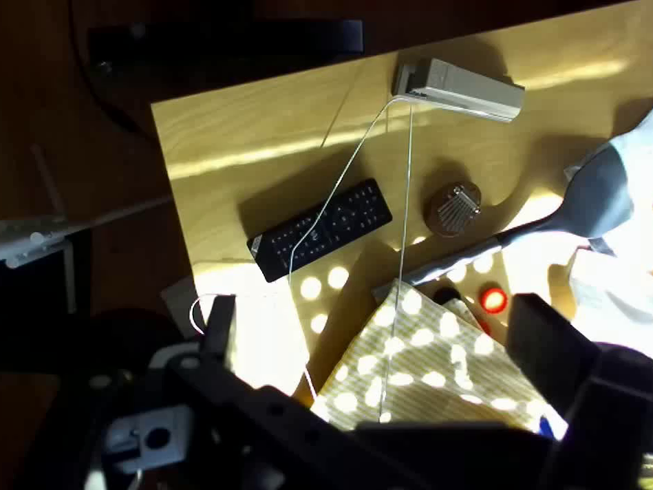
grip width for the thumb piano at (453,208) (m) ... 0.071
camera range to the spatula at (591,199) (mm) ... 574
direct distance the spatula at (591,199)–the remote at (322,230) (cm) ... 31.0
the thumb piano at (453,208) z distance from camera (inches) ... 22.3
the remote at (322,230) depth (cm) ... 55.6
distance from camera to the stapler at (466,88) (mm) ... 528
